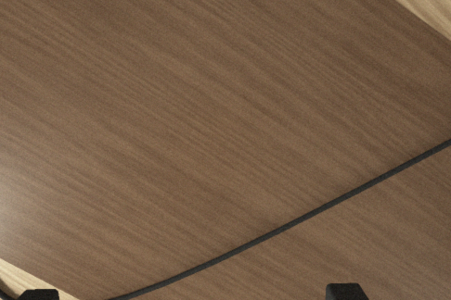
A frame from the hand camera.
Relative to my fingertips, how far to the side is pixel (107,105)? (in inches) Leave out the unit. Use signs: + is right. -2.1
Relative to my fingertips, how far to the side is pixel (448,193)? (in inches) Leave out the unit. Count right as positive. +5.3
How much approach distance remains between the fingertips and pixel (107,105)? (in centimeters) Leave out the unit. 9.6
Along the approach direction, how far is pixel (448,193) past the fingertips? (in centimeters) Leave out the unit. 9.6
